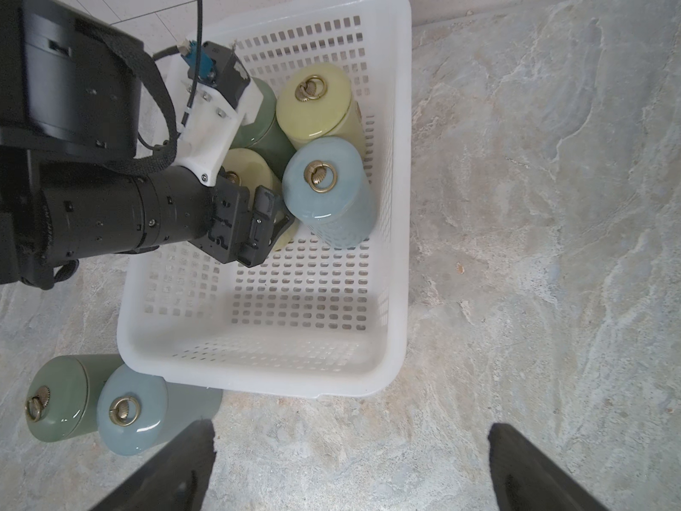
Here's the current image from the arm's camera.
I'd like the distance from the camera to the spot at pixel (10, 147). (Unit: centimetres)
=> 15.2 centimetres.
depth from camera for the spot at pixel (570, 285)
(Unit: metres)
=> 0.272 metres.
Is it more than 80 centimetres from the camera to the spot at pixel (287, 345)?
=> No.
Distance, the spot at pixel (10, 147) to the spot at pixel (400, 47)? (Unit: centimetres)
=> 27.5 centimetres.
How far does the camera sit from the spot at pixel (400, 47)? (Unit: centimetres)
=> 26.4 centimetres.
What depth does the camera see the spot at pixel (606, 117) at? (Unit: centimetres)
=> 30.1 centimetres.
